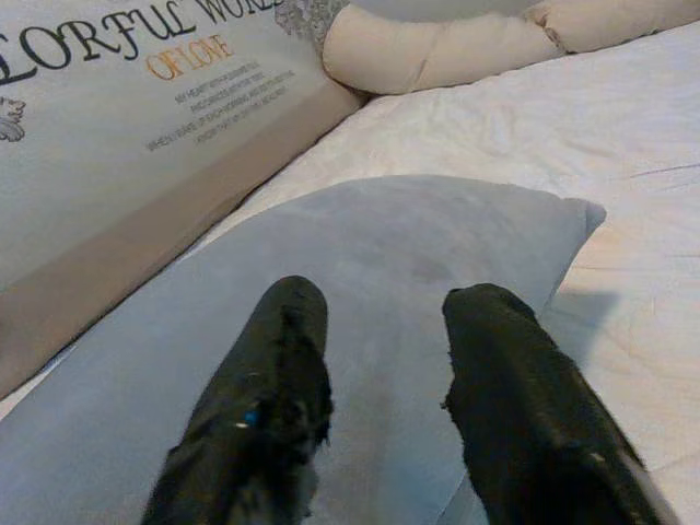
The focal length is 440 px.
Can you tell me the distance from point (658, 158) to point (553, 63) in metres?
0.464

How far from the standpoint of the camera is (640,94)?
1.974ft

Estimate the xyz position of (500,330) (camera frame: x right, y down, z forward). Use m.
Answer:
(0.026, 0.012, 0.077)

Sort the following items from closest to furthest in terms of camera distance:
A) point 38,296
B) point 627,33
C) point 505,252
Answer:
point 505,252 → point 38,296 → point 627,33

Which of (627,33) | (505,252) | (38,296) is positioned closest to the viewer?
(505,252)

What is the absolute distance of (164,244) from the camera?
0.605 metres

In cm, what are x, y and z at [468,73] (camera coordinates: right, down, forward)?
(24.3, -38.2, 91.1)

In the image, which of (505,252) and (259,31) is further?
(259,31)

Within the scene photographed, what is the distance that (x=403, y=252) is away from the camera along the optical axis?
21.3 centimetres

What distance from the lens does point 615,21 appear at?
81.1 cm

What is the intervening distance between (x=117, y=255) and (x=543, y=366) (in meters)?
0.577

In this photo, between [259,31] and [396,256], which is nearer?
[396,256]

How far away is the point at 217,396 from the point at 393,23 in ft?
3.436

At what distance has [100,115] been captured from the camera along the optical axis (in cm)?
55.6

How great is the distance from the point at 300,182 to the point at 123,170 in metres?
0.259

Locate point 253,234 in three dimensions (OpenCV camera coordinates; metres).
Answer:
(-0.049, -0.012, 0.222)

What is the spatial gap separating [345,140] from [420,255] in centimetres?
65.2

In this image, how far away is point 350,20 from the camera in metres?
0.979

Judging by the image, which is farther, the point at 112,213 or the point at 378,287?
the point at 112,213

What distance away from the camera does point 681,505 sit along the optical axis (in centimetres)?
20.9

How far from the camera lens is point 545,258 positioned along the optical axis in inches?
9.46

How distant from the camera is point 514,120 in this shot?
2.166 feet

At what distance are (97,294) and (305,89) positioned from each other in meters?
0.561
